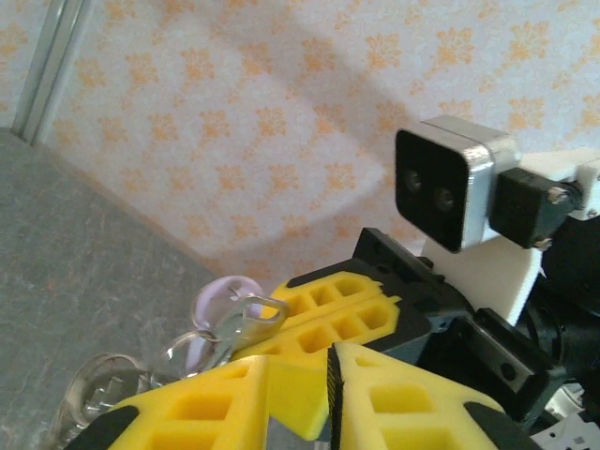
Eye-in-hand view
Measured from the camera, the spot at column 250, row 366 is 8.0 centimetres away.
Of the spot at column 382, row 185 and the spot at column 430, row 140, the one sitting further away is the spot at column 382, row 185.
From the spot at column 578, row 301 to the spot at column 250, row 366 it is 16.9 centimetres.
Measured from the camera, the spot at column 590, row 111 is 50.8 centimetres away.
Judging by eye, the spot at column 70, row 343 is 44.2 centimetres from the camera.
Seen from the camera, the spot at column 578, row 301 lies at a depth of 17.1 centimetres.
